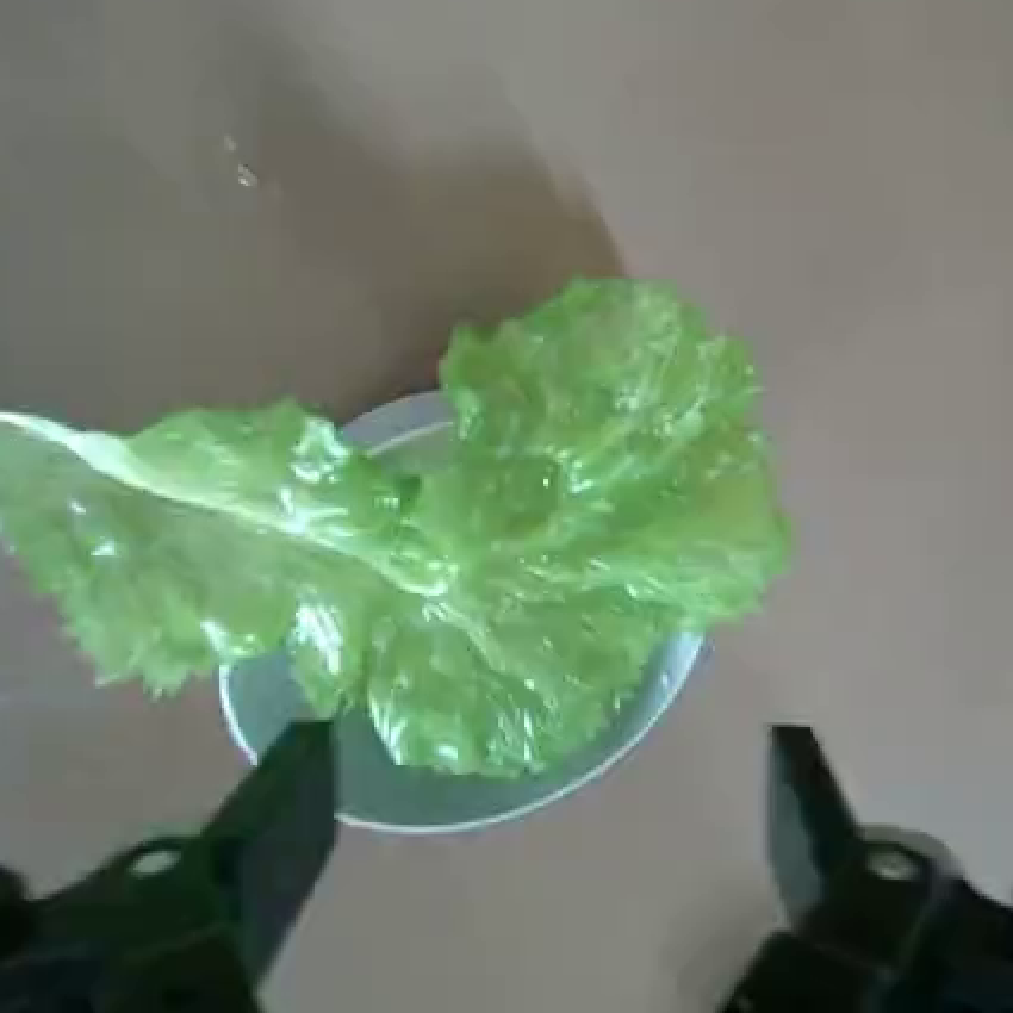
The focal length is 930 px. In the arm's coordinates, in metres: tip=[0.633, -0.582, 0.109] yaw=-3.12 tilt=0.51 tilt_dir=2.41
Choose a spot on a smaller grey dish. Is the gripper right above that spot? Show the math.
Smaller grey dish: at (380, 797)
Where the gripper would land: (528, 695)
Error right in the picture ≈ -0.026 m
Error up in the picture ≈ -0.067 m
Picture right, in the arm's axes = (cos(yaw), sin(yaw)) = (cos(-3.12), sin(-3.12)) = (-1.000, -0.022)
Picture up, in the arm's axes = (-sin(yaw), cos(yaw)) = (0.022, -1.000)
Move = error right × picture right + error up × picture up = -0.026 × (-1.000, -0.022) + (-0.067) × (0.022, -1.000) = (0.025, 0.068) m
Goal = tip + move = (0.633, -0.582) + (0.025, 0.068) = (0.658, -0.514) m
Length of the move = √(0.025² + 0.068²) = 0.072 m
Lined up (within 0.02 m)? 0.072 ≥ 0.02, so no
